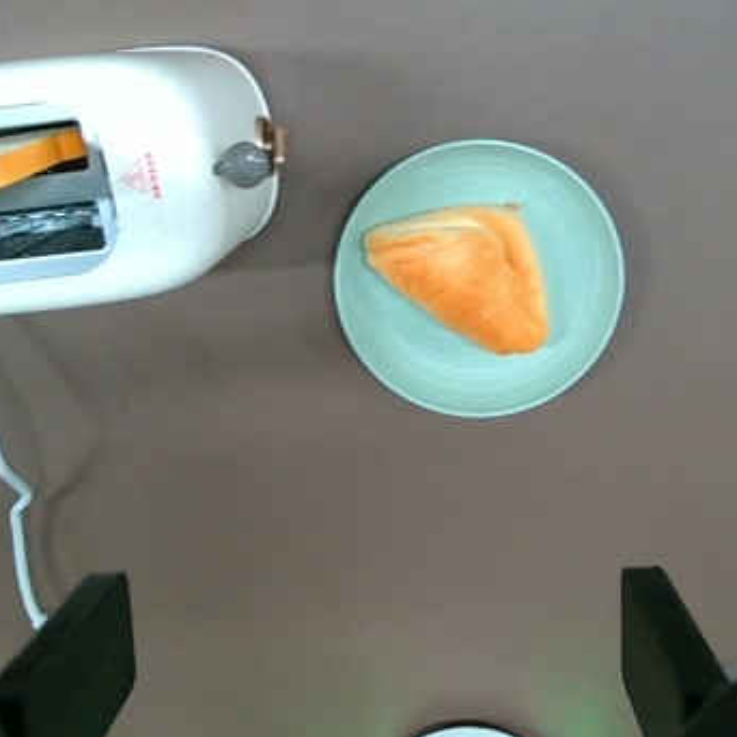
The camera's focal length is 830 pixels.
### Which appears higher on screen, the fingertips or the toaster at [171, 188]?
the toaster at [171, 188]

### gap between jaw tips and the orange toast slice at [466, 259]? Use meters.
0.397 meters

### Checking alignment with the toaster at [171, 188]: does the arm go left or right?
left

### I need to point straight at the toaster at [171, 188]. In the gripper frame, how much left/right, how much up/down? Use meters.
left by 0.126 meters, up by 0.064 meters

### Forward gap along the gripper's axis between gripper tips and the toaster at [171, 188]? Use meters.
0.275 meters

